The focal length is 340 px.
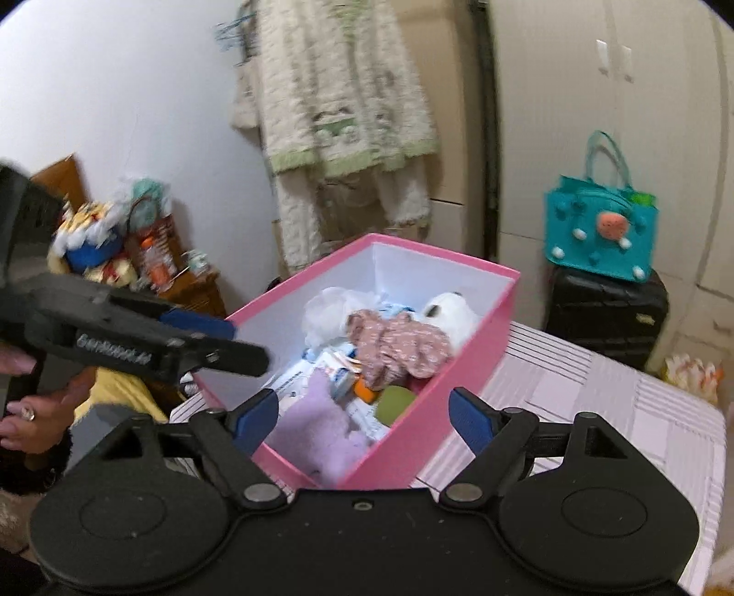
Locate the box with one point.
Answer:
[441,397]

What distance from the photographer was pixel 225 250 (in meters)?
1.37

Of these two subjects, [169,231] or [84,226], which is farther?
[169,231]

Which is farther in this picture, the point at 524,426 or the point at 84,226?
the point at 84,226

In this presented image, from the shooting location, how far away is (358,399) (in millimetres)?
352

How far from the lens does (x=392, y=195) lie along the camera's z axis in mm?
1160

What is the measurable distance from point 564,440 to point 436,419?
0.18 meters

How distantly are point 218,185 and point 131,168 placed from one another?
37.9 centimetres

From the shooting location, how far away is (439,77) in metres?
0.90

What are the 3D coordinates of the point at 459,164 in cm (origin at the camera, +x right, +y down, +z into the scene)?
(33.5, -52.2, 105.6)

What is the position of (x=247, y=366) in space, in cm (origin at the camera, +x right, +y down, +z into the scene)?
(-6.3, 2.7, 18.0)

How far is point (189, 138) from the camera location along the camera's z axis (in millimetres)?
1073

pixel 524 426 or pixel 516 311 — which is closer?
pixel 524 426

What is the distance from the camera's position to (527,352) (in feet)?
1.23

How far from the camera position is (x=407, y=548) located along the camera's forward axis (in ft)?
0.15

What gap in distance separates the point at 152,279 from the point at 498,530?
1110mm

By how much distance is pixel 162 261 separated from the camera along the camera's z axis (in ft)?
3.05

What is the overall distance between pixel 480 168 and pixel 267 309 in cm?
105.6
